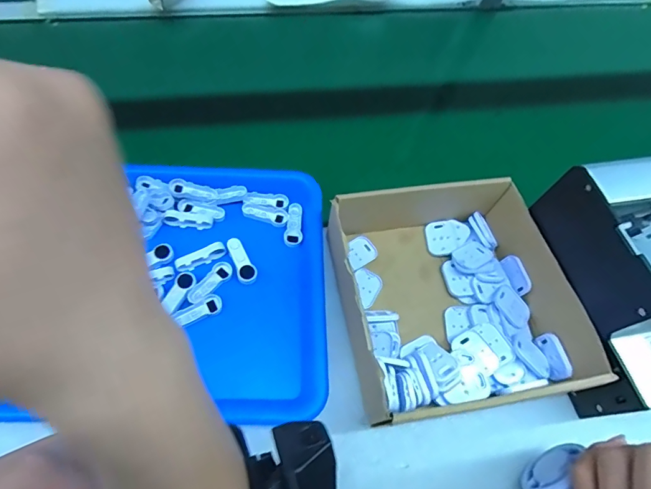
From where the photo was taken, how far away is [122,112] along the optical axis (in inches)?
18.69

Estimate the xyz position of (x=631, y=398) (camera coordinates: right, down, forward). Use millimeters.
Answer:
(230, 116, 326)

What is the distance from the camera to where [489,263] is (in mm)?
420

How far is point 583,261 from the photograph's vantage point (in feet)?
1.152

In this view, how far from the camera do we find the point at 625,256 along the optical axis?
0.313 meters

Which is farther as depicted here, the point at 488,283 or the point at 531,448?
the point at 488,283

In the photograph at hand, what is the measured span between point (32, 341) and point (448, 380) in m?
0.318

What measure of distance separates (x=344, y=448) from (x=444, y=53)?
0.670 metres

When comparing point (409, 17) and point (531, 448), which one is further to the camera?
point (409, 17)

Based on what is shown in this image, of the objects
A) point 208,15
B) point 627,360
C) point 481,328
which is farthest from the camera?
point 208,15

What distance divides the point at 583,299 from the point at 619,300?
3.2 centimetres

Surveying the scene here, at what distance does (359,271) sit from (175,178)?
0.721 ft

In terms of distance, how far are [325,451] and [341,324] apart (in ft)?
0.681

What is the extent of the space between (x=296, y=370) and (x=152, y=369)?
0.790 ft

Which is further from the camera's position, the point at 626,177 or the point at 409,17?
the point at 409,17

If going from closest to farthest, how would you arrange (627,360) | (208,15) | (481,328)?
1. (627,360)
2. (481,328)
3. (208,15)

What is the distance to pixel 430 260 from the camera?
1.416ft

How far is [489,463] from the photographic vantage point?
1.165ft

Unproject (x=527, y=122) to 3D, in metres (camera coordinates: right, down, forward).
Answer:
(0.264, -0.162, 0.539)

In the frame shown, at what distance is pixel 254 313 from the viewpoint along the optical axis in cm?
38.0

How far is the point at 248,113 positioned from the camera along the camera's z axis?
1.656 feet

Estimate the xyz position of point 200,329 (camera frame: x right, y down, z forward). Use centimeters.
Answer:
(-11.8, 7.9, 36.7)

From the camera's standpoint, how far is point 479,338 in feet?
1.244
